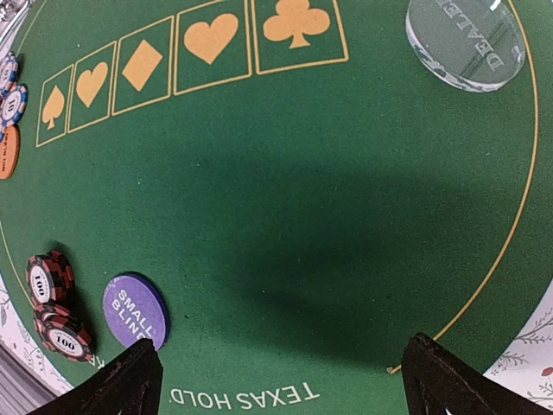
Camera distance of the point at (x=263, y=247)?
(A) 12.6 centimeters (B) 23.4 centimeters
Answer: A
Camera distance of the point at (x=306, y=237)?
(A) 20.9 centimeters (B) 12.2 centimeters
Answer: B
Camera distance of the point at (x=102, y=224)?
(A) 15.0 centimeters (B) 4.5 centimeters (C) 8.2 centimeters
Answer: A
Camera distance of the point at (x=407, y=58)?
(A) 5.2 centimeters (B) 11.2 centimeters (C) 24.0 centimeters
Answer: B
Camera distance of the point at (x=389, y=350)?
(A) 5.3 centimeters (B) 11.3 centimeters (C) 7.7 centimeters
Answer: B
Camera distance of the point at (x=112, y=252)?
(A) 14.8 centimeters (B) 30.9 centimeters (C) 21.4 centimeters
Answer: A
